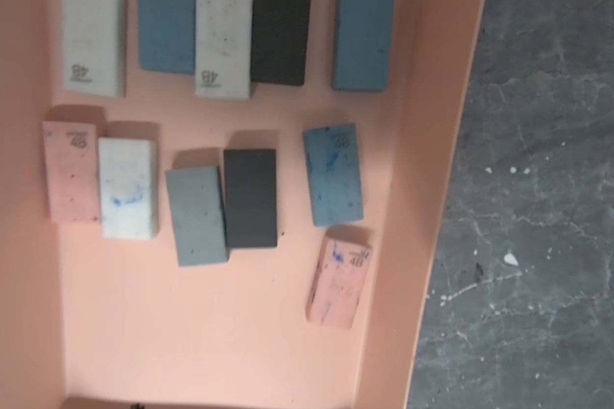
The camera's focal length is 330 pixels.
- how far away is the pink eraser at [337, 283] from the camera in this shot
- roughly 17.1 centimeters
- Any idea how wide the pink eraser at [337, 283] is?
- roughly 2.7 centimeters
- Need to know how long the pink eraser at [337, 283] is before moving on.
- roughly 4.5 centimeters
